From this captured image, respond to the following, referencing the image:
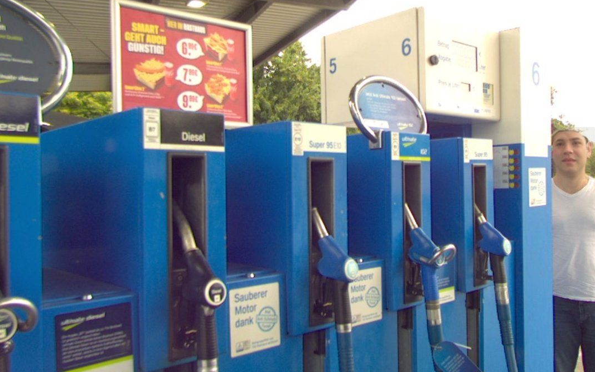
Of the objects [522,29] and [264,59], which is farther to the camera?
[522,29]

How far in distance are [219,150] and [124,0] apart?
0.52 meters

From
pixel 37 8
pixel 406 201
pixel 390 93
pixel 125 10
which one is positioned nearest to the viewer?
pixel 37 8

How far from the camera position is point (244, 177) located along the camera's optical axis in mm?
1557

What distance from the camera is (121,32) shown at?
56.2 inches

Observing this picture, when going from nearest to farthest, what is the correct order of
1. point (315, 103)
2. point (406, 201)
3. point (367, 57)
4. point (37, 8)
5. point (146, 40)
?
point (37, 8) < point (146, 40) < point (315, 103) < point (367, 57) < point (406, 201)

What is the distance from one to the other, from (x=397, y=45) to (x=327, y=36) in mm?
336

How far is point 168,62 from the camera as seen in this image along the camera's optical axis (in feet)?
4.55

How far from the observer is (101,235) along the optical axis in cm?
235

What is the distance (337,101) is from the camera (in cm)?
156

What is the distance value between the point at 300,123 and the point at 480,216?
111 centimetres

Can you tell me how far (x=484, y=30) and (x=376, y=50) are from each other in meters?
0.37

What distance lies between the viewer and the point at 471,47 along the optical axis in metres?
1.77

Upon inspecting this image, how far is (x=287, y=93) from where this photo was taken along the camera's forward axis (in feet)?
5.37

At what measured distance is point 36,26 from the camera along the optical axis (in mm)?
1048

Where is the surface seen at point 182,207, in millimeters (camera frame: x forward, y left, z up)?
(1829, 381, -69)

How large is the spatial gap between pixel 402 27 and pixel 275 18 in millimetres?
602

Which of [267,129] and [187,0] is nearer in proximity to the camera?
[187,0]

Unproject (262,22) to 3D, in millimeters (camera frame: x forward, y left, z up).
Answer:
(1502, 94, 428)

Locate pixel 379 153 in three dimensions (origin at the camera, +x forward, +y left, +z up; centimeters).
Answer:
(175, -26, 10)

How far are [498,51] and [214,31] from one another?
130cm

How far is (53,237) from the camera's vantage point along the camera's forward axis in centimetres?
229

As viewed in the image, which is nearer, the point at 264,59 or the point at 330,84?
the point at 264,59
